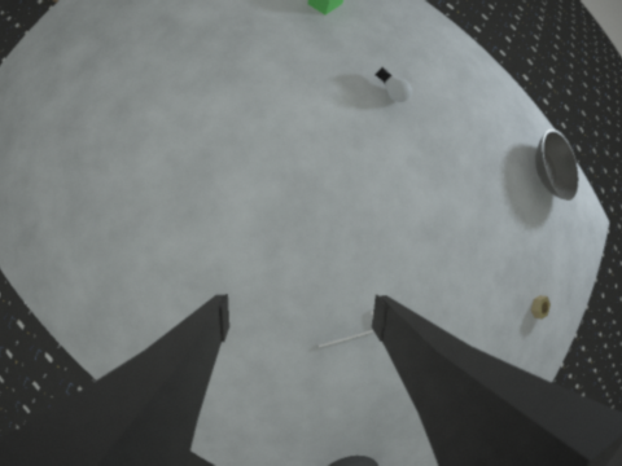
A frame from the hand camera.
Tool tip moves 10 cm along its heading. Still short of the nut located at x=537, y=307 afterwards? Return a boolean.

true

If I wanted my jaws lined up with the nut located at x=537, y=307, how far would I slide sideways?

right by 14.6 in

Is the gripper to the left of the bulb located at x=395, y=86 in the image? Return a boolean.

true

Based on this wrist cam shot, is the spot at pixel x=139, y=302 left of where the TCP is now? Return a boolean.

true

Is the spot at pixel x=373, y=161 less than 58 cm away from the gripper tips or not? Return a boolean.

true

